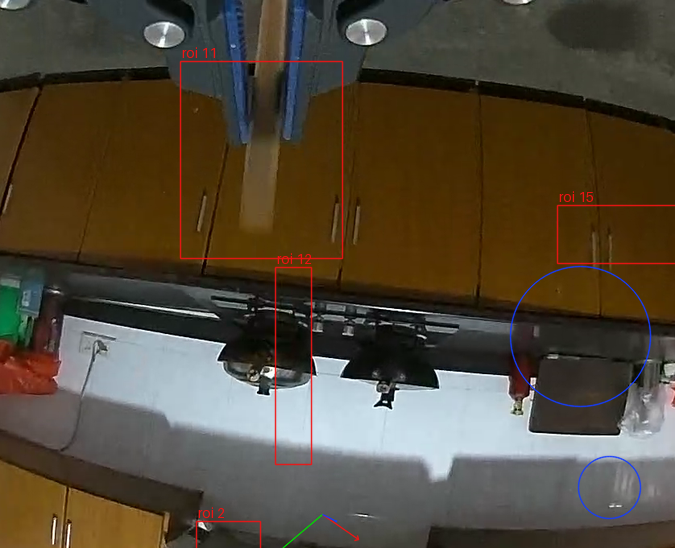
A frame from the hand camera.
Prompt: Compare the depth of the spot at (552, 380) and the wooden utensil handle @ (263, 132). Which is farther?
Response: the spot at (552, 380)

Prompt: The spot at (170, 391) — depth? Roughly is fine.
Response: 1.8 metres

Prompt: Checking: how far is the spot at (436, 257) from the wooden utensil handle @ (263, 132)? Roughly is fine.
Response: 1.3 metres

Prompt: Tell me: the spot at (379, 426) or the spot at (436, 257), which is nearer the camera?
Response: the spot at (436, 257)

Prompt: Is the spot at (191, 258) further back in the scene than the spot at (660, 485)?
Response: no

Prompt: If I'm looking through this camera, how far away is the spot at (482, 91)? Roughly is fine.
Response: 1.5 metres

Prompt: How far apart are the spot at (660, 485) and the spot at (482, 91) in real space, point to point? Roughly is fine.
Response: 1.8 metres

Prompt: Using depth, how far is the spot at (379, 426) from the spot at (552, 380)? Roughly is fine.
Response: 0.7 metres

